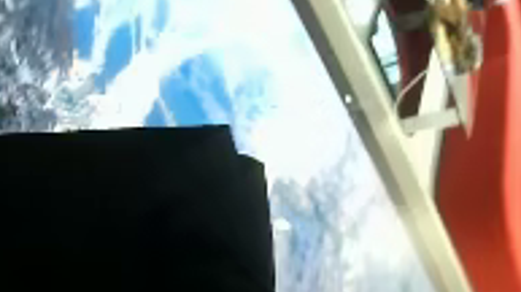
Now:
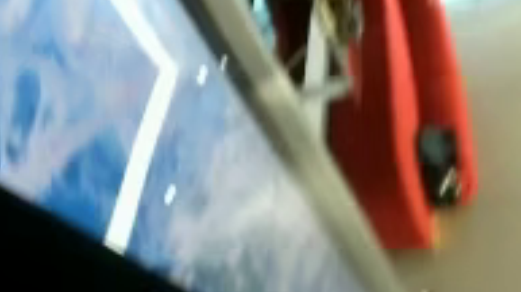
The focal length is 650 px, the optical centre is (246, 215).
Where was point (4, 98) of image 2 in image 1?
[140, 8]
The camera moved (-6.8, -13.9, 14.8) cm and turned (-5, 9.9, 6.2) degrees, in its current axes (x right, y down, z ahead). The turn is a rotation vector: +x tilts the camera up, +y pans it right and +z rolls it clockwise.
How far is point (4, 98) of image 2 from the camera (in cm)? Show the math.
In image 1: (140, 8)
Lens distortion: small
Corrected for the turn = (140, 8) rotated by (5, -9.9, -6.2) degrees = (-13, -48)
Parallax in y = -48 - 98 = -146 px
Pixels from centre = -48 - 215 = -263 px
Depth = (focal length · move down - pixels from centre · move ahead) / parallax = (650 · (-13.9) - (-263) · 14.8) / (-146) = (-9035 - (-3892.4)) / (-146) = -5142.6 / (-146) = 35.2 cm
